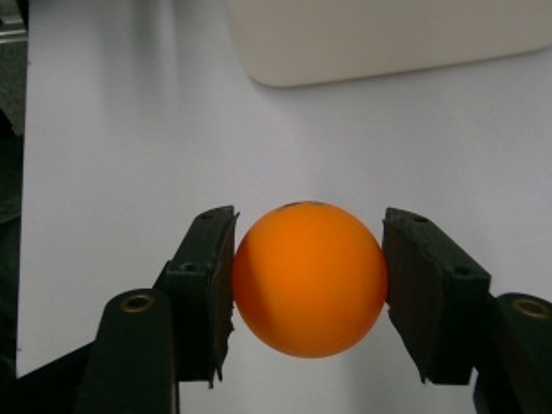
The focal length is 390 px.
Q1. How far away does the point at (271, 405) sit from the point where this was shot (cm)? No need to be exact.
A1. It's about 21 centimetres away.

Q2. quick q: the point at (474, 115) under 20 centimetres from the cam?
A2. no

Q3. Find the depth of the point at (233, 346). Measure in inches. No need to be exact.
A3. It's 9 inches away.

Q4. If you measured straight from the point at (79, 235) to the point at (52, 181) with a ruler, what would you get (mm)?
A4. approx 44 millimetres

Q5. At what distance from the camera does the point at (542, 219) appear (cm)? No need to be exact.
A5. About 25 centimetres from the camera.

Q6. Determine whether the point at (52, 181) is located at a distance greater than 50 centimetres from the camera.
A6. no

